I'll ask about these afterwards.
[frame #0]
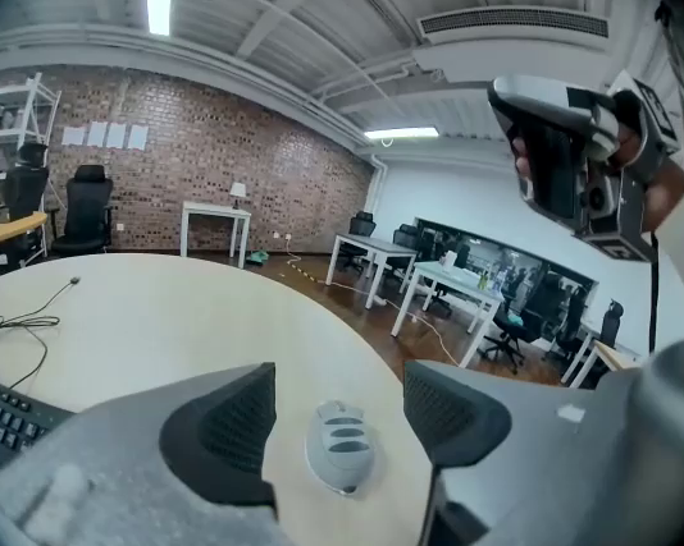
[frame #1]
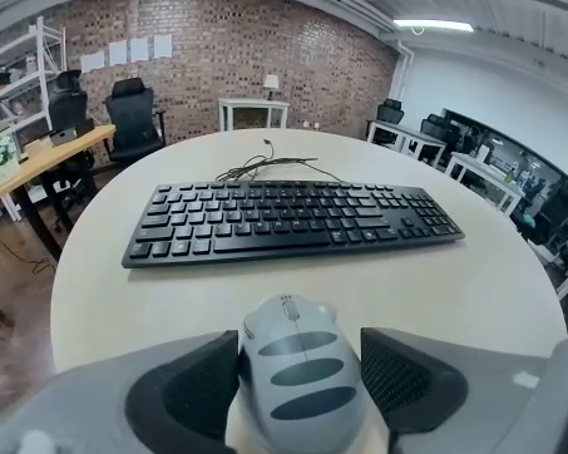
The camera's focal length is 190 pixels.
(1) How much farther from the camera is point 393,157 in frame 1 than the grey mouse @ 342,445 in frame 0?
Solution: 0.41 m
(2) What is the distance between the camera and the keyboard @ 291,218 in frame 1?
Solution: 0.20 m
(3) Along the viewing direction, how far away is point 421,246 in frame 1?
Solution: 0.21 m
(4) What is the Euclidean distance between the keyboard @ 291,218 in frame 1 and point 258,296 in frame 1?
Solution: 0.09 m
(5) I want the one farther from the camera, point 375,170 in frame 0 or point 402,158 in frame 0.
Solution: point 375,170 in frame 0
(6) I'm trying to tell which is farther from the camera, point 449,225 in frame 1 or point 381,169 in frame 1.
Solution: point 381,169 in frame 1
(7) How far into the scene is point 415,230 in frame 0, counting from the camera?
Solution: 3.52 m
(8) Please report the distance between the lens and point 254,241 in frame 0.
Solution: 3.00 m
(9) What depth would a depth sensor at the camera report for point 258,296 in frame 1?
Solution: 0.14 m
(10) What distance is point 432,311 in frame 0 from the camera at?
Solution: 2.75 m
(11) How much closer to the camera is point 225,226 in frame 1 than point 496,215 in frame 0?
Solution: 2.57 m
